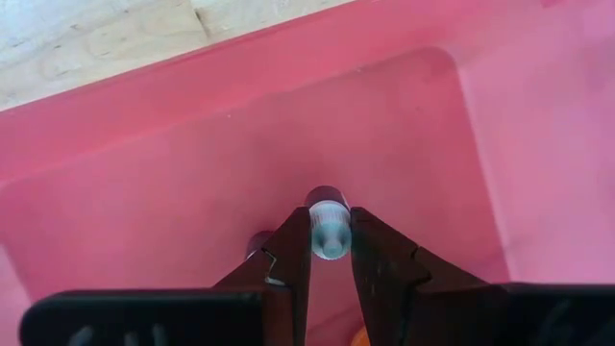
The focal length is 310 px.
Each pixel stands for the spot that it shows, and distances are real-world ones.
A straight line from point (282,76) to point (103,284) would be 13.2cm long.
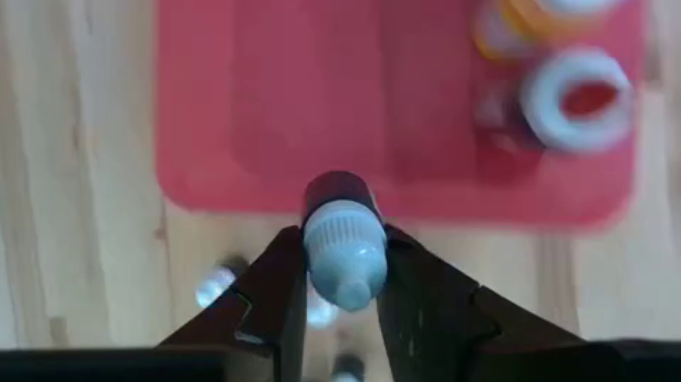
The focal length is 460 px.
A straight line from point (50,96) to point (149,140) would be 7.0cm long.
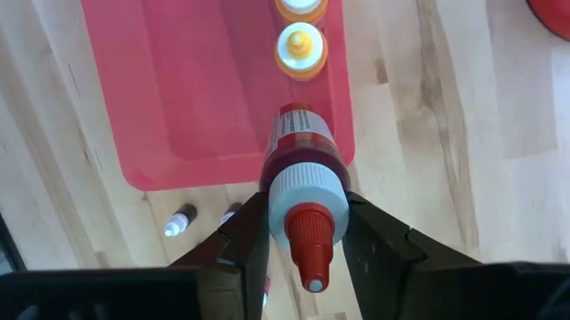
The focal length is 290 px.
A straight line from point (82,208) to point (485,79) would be 42.6cm long.
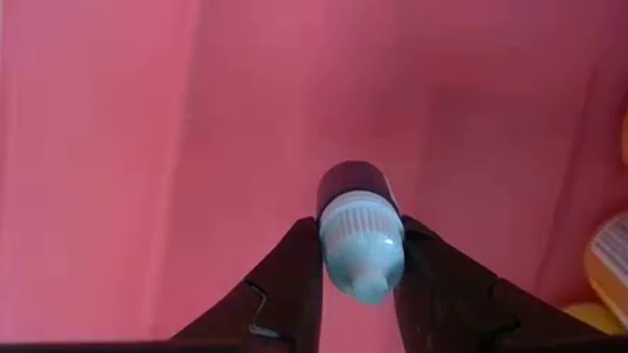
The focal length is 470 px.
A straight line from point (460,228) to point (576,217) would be 3.5cm long.
